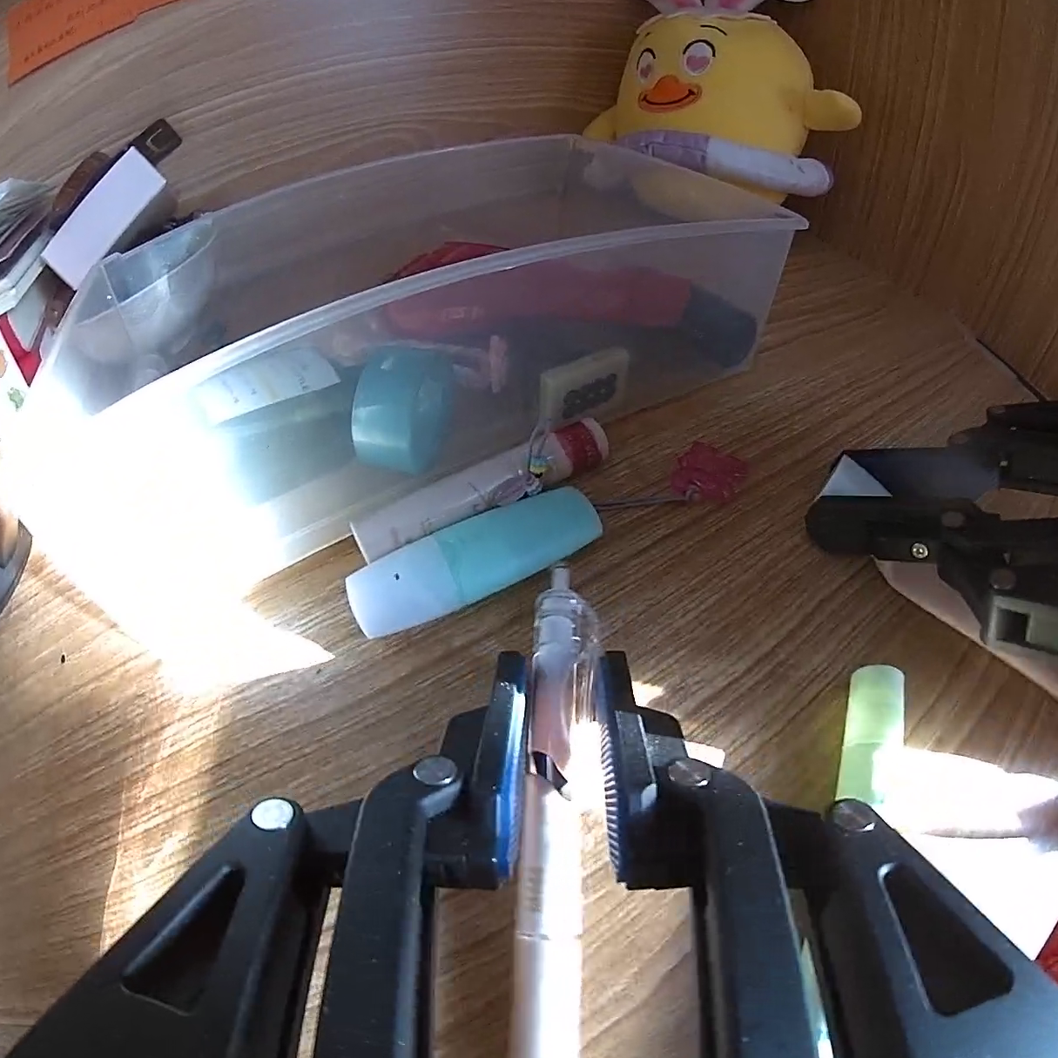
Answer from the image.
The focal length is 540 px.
> Suppose a hand passes sideways just in front of the lens, blocking the white tube at (479, 495) earlier than the green tube at (871, 739). From which side, left or right, did it enter?
left
> Scanning the photo from top to bottom, which of the green tube at (871, 739) or the white tube at (479, 495) would you reach first?
the white tube
> Using screen coordinates where y increases downward, is the dy needed to move a cursor from the green tube at (871, 739) to the teal bottle at (479, 561) positive or negative?
negative
> With x increasing to the right across the image, is the x-coordinate of the teal bottle at (479, 561) greater than that of the green tube at (871, 739)?
no
